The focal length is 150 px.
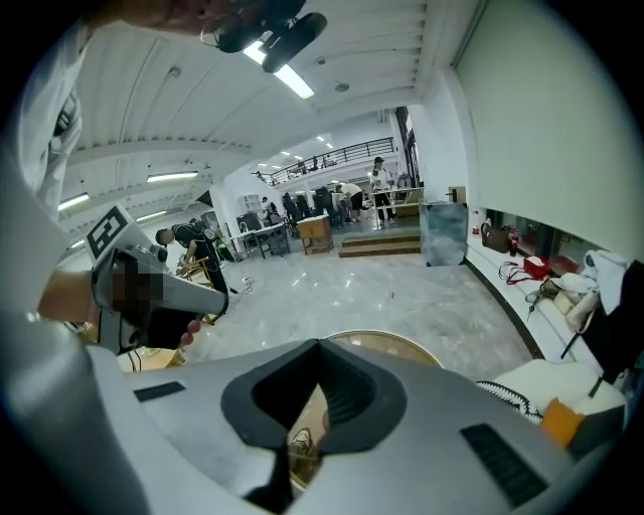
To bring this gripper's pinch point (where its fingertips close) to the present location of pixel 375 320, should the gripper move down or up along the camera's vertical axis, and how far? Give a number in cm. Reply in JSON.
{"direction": "down", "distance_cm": 42.5}

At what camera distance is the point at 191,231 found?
5.202ft

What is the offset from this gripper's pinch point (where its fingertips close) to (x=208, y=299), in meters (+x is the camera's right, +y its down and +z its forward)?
(-0.102, -0.019, 0.020)

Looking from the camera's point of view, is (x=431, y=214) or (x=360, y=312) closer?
(x=360, y=312)

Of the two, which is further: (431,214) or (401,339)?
(431,214)

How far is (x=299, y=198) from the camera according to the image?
161.96 inches

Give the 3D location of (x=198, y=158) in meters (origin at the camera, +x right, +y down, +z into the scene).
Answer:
(-2.655, -2.294, 2.376)

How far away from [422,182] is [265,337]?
346.7cm

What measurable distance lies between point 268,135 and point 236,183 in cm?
235.2

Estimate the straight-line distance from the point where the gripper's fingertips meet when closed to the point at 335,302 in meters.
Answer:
1.536

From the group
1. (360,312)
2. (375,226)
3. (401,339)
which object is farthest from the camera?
(375,226)

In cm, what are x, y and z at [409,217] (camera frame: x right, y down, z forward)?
(217.8, -115.6, 340.9)

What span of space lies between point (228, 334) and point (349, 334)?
1.427 m

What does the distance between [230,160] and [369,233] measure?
371.7 centimetres

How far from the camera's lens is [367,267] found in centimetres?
217.6

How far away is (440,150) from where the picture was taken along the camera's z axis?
1678mm

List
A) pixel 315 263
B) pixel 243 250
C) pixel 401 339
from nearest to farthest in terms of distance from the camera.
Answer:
1. pixel 401 339
2. pixel 315 263
3. pixel 243 250

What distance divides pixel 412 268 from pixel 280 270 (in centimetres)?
222.3

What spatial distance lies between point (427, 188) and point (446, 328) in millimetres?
2966

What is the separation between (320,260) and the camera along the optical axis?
2888 millimetres

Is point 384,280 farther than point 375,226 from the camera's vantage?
No

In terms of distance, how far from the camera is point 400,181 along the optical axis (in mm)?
5063

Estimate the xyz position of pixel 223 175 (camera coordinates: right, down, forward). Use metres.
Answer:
(-2.860, -2.605, 3.663)

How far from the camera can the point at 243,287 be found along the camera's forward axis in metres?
2.466

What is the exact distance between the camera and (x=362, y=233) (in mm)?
3121

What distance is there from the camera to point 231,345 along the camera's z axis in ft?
4.088

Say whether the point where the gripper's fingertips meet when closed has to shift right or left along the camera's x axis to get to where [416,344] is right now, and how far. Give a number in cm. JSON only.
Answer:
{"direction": "right", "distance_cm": 36.6}
